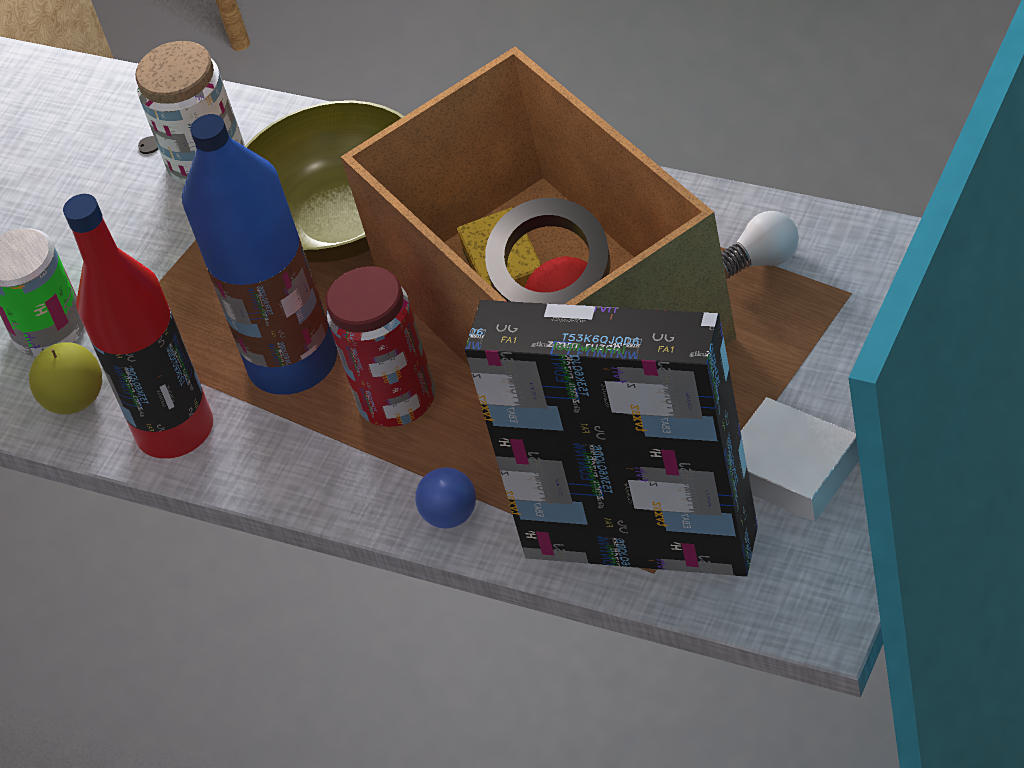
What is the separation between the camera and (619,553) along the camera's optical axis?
2390 mm

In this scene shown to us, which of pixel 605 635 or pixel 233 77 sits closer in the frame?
pixel 605 635

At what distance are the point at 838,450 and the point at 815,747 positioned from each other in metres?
0.772

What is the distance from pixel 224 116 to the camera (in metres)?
2.757

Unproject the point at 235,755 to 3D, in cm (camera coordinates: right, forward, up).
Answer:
(-32.0, 322.1, -43.0)

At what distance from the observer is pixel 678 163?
3.707 meters

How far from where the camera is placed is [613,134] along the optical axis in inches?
98.56

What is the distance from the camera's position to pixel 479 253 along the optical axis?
2623 millimetres

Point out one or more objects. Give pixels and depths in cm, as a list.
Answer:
- bulb (762, 243): 256.3 cm

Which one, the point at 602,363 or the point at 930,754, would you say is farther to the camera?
the point at 930,754

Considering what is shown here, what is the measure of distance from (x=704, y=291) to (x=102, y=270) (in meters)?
0.531

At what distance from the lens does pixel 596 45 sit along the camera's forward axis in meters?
3.882

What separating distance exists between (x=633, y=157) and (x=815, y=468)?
0.328m

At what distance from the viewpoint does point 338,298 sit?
2464 mm

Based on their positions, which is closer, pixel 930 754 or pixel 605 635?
pixel 930 754

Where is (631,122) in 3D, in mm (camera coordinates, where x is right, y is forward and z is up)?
(162, 3772, 354)

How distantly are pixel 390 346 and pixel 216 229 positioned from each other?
0.185 metres

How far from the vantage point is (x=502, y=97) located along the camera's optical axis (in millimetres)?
2620
